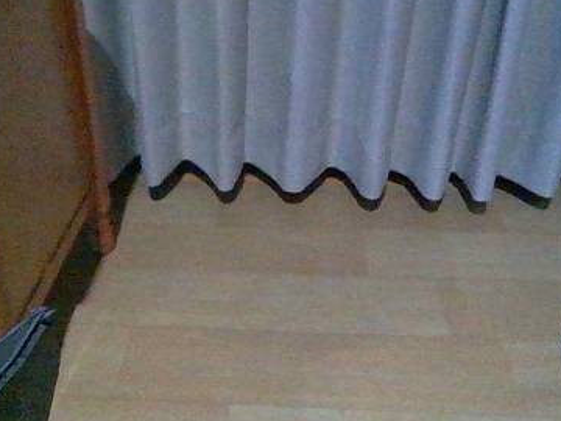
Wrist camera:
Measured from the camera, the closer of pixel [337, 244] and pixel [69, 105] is pixel [69, 105].
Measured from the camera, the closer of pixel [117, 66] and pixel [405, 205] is pixel [117, 66].
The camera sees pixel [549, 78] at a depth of 1.036 m.
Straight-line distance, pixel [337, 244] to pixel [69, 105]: 0.494 m.
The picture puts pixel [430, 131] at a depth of 1.067 m.
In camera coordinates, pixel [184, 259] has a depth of 1.000 m.
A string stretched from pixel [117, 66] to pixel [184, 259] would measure 0.336 m.
